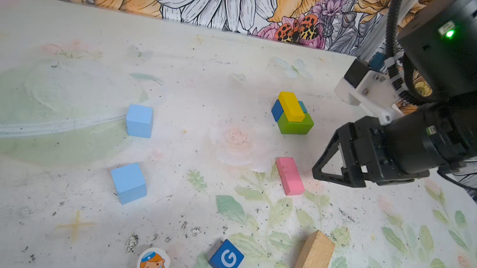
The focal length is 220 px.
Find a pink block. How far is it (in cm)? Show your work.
Pixel: (285, 163)
Edge pixels: (284, 157), (296, 195)
Apparent size = √((296 − 284)² + (195 − 157)²) = 40 px
Physical size ≈ 6.4 cm
Depth = focal length × physical size / apparent size = 220 × 6.4 / 40 = 35.2 cm
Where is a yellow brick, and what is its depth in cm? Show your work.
Pixel: (291, 108)
Edge pixels: (283, 91), (298, 121)
Apparent size = √((298 − 283)² + (121 − 91)²) = 34 px
Physical size ≈ 6.5 cm
Depth = focal length × physical size / apparent size = 220 × 6.5 / 34 = 42.1 cm
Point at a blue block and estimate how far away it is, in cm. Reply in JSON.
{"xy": [227, 258], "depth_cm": 25.1}
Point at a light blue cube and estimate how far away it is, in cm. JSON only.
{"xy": [141, 113], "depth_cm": 30.0}
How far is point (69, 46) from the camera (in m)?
0.362
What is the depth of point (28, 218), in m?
0.222
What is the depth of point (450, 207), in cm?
48.0
